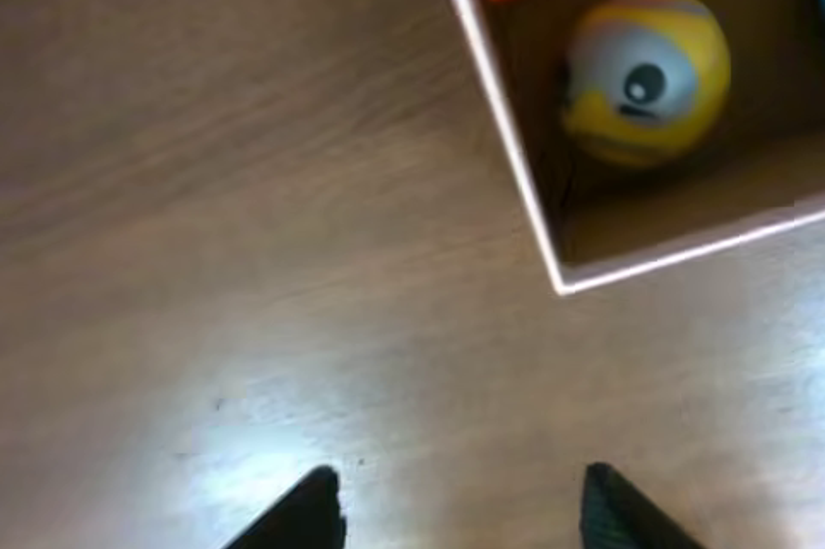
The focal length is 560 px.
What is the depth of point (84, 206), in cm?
27.0
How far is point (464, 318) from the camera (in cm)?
27.3
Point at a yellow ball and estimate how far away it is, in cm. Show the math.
Location: (649, 64)
Edge pixels: (565, 73), (727, 81)
Size in the image = √((727 − 565)² + (81 − 73)²) = 162 px
Real size ≈ 5.2 cm
Depth = focal length × real size ÷ size in the image = 560 × 5.2 ÷ 162 = 18.0 cm
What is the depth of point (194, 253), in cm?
27.4
